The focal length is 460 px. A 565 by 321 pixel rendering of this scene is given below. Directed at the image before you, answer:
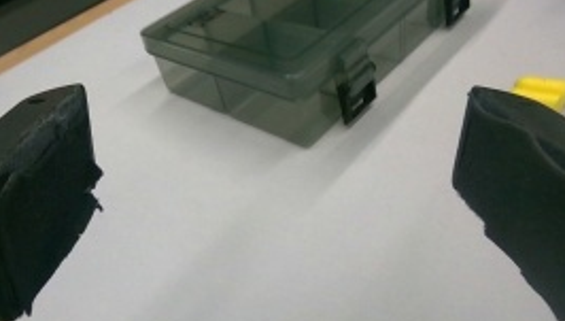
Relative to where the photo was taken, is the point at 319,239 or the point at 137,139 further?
the point at 137,139

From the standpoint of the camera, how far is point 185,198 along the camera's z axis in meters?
0.233

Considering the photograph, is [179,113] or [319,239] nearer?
[319,239]

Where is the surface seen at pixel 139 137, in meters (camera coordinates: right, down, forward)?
(-0.089, -0.015, 0.280)

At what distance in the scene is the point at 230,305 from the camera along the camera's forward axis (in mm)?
185

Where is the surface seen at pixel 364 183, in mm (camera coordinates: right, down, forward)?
(38, 11, 222)

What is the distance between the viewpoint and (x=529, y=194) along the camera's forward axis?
3.25 inches

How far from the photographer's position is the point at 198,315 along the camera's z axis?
183 millimetres

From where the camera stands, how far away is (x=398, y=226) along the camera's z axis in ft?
0.658

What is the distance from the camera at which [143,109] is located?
0.993ft

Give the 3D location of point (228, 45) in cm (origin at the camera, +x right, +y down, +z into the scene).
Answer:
(-3.1, -6.6, 25.8)

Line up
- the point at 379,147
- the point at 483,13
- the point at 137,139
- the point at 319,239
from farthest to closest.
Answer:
1. the point at 483,13
2. the point at 137,139
3. the point at 379,147
4. the point at 319,239

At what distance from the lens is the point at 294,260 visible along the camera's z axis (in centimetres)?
19.5

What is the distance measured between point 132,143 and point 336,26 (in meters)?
0.139

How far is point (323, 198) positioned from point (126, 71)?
212 mm

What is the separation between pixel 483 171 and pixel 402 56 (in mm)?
211

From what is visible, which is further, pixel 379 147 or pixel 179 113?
pixel 179 113

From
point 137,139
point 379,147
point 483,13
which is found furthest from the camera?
point 483,13

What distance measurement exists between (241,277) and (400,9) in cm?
17.5

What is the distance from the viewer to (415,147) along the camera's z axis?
0.234m

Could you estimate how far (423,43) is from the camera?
0.304m

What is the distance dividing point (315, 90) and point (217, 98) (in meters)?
0.073

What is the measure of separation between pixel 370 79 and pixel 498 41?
0.103 meters
